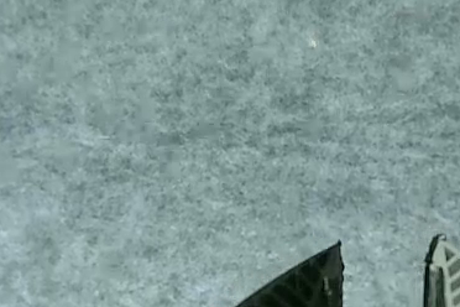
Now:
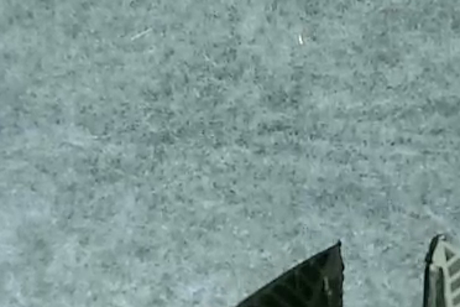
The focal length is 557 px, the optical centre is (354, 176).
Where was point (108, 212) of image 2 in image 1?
[117, 212]
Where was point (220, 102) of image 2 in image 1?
[231, 103]
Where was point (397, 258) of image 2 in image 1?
[405, 260]
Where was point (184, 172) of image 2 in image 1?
[194, 173]
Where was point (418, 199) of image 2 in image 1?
[427, 202]
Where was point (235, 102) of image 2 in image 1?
[246, 103]
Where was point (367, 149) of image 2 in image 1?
[377, 151]
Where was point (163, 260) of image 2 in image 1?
[171, 260]
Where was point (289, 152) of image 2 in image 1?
[299, 154]
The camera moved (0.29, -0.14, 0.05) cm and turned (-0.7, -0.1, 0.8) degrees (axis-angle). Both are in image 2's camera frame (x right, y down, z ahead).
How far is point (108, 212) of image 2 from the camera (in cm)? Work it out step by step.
In image 1: (117, 212)
Lens distortion: small
Without the rotation = (117, 212) rotated by (0.7, 0.1, -0.8) degrees = (119, 208)
Disparity in x = 119 − 108 = 11 px
Pixels from centre = 119 − 354 = -235 px
Depth = (focal length × move right − pixels from centre × move ahead) ÷ disparity = (557 × 0.29 − (-235) × 0.05) ÷ 11 = (161.53 − (-11.75)) ÷ 11 = 173.28 ÷ 11 = 15.8 cm
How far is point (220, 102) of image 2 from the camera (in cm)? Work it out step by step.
In image 1: (231, 103)
Lens distortion: small
Without the rotation = (231, 103) rotated by (0.7, 0.1, -0.8) degrees = (231, 98)
Disparity in x = 231 − 220 = 11 px
Pixels from centre = 231 − 354 = -123 px
Depth = (focal length × move right − pixels from centre × move ahead) ÷ disparity = (557 × 0.29 − (-123) × 0.05) ÷ 11 = (161.53 − (-6.15)) ÷ 11 = 167.68 ÷ 11 = 15.2 cm
